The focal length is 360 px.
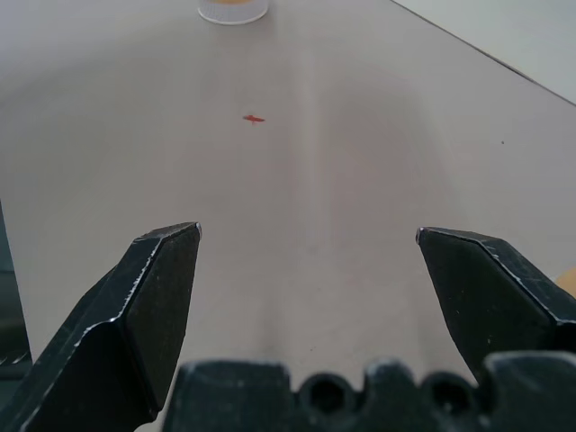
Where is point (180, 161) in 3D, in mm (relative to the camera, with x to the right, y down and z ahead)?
(-70, -35, 241)

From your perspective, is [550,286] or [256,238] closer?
[550,286]

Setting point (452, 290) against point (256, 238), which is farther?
point (256, 238)

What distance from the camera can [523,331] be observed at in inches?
2.48

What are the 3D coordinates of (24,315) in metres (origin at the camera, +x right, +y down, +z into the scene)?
(-0.130, 0.051, 0.176)

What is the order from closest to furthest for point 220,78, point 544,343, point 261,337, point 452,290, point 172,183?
point 544,343
point 452,290
point 261,337
point 172,183
point 220,78

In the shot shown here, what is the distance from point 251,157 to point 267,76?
99mm

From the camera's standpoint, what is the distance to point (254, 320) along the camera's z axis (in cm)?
17.7

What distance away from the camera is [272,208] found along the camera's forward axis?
21.8 centimetres

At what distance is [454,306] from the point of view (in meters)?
0.09

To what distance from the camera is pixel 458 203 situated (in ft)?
0.73

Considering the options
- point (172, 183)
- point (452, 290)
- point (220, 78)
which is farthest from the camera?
point (220, 78)

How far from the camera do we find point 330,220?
0.21 metres

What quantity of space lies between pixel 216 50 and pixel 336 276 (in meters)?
0.25

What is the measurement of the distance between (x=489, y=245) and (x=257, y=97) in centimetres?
24.3

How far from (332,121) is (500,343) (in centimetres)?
22.2

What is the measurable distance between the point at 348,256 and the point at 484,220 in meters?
0.09

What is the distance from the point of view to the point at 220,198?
8.77 inches

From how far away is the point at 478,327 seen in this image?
0.08 m

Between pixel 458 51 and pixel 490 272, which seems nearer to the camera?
pixel 490 272

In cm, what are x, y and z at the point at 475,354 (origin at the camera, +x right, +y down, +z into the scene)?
(4.2, 3.1, 7.7)

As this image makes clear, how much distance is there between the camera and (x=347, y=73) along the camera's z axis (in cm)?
31.0
